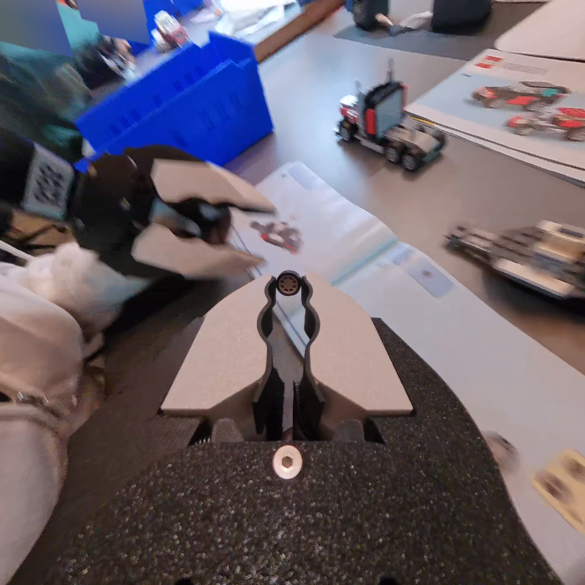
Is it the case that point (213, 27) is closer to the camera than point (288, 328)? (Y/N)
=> N
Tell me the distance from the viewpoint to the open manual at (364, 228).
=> 236mm
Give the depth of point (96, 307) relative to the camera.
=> 253mm
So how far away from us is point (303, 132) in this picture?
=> 359mm
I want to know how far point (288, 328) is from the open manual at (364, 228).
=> 120mm
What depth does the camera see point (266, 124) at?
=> 374mm
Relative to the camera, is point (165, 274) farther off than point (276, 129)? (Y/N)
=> N
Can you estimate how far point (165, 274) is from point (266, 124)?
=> 324mm
